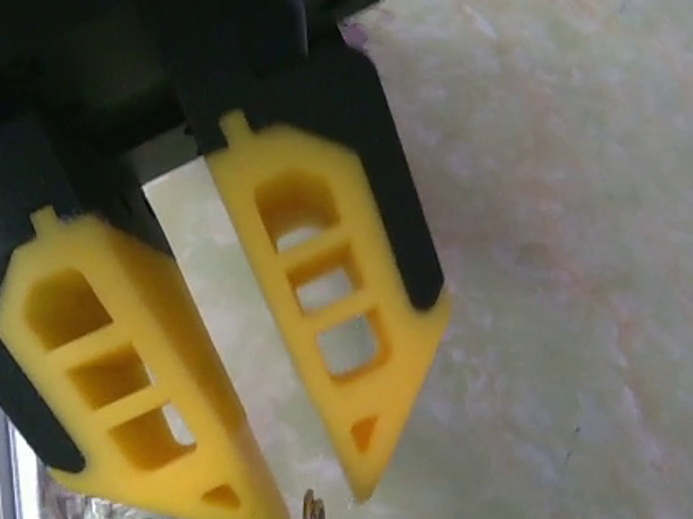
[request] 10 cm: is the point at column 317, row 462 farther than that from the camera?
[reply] yes
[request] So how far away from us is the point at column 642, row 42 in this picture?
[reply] 40.2 cm
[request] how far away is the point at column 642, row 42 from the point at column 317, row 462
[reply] 31.1 cm
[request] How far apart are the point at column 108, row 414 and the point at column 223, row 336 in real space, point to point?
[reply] 21.2 cm
